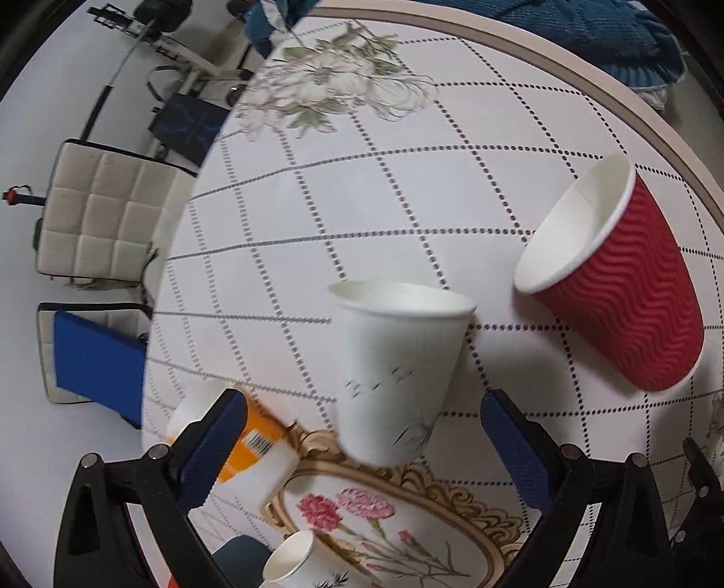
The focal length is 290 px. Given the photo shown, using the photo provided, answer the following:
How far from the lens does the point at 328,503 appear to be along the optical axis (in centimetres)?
21.5

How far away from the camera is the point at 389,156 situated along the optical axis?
191 mm

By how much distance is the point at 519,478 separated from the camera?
0.073m

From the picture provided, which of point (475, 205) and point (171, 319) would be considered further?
point (171, 319)

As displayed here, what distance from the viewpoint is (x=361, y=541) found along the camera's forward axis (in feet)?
0.674

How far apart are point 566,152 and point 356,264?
17.9 centimetres

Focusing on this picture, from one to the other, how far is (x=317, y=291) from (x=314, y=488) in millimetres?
183

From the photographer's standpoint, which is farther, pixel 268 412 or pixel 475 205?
pixel 268 412

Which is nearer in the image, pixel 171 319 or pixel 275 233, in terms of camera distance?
pixel 275 233

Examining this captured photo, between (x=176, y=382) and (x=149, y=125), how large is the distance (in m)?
1.893

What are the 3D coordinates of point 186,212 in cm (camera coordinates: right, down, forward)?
(-19.4, -9.3, 26.6)

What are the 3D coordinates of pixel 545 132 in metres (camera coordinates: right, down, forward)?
(0.132, -0.119, 0.151)

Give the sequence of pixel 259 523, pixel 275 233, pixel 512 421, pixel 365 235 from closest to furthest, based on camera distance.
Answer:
1. pixel 512 421
2. pixel 365 235
3. pixel 275 233
4. pixel 259 523

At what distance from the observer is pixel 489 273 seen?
17.1 cm

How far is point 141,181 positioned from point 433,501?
1.028m

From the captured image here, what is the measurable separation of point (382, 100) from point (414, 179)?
0.257ft

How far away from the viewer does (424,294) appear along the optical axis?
6.99 inches

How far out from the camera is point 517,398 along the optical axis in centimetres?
16.4

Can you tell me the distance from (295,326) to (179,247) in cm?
17.9

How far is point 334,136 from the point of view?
0.672 feet

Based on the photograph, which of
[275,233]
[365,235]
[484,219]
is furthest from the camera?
[275,233]

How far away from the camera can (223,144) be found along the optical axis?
0.247 m

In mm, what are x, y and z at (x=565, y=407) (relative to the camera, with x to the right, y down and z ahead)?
(143, 78, 151)
